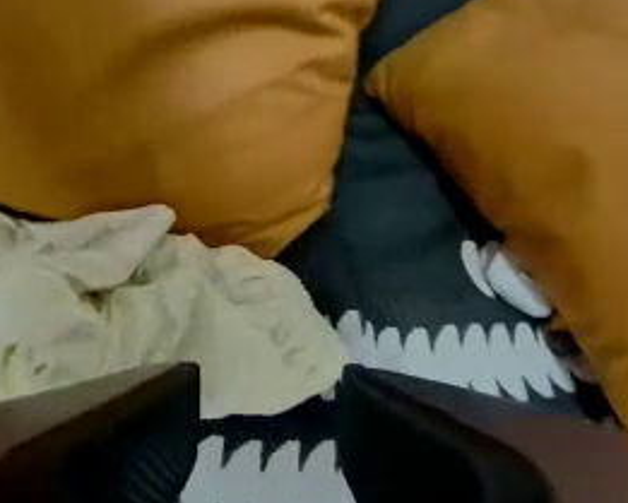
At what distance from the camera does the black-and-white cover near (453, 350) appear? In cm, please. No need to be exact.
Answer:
21 centimetres.
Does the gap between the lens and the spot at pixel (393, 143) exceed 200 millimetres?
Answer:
Yes.
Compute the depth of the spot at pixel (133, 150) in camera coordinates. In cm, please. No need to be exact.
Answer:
18 centimetres.
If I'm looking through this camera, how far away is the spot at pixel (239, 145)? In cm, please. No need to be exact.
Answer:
18 centimetres.
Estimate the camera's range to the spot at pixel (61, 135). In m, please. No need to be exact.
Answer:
0.17 metres.
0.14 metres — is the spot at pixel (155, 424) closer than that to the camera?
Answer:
Yes.
